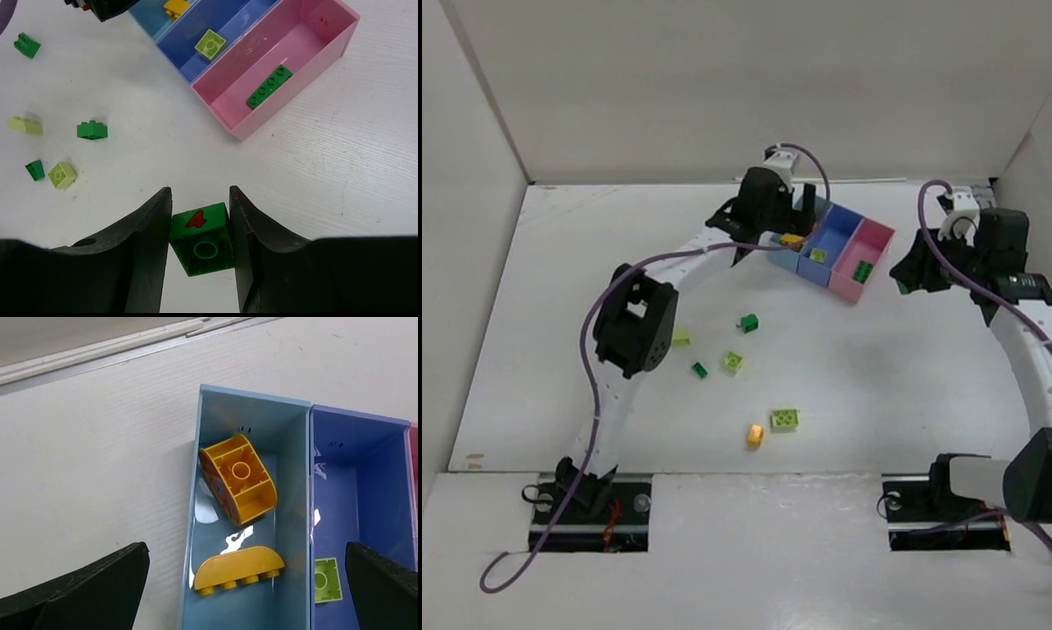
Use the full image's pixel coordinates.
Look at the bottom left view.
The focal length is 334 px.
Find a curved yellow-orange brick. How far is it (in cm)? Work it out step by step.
Position in the image: (239, 570)
Edge pixels: (194, 579), (280, 557)
Span in pixels = √((280 − 194)² + (579 − 557)²) = 89 px
Physical span ≈ 6.1 cm
Depth = focal length × physical span ÷ span in pixels = 334 × 6.1 ÷ 89 = 22.9 cm
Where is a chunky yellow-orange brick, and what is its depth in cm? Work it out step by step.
Position in the image: (239, 478)
Edge pixels: (217, 443), (259, 516)
Span in pixels = √((259 − 217)² + (516 − 443)²) = 84 px
Physical span ≈ 6.3 cm
Depth = focal length × physical span ÷ span in pixels = 334 × 6.3 ÷ 84 = 25.0 cm
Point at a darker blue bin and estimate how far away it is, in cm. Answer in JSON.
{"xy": [357, 508], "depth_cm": 29.1}
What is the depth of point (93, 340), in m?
0.287
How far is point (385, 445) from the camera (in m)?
0.258
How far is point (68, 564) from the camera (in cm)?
23.5
